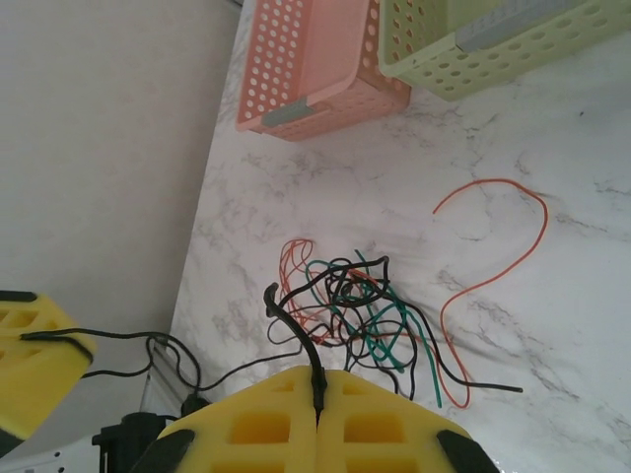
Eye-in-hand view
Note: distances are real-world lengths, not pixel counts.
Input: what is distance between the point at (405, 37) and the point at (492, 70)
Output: Straight line: 2.9 inches.
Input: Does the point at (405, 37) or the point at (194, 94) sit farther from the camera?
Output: Farther: the point at (194, 94)
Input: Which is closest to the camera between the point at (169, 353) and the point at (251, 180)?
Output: The point at (251, 180) is closer.
